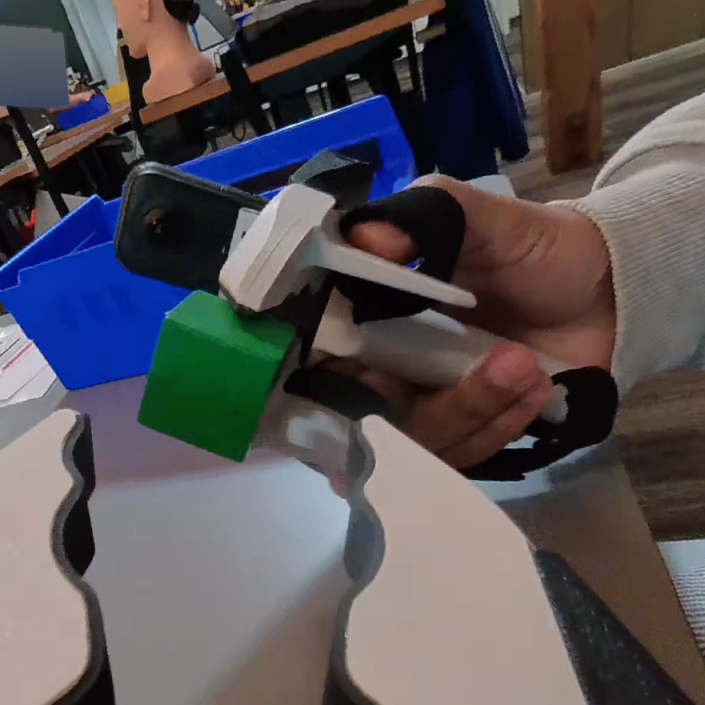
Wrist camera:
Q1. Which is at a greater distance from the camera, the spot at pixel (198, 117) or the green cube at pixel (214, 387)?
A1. the spot at pixel (198, 117)

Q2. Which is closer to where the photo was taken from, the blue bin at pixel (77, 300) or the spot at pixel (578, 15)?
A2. the blue bin at pixel (77, 300)

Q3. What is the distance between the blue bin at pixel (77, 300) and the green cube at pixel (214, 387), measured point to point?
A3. about 35 cm

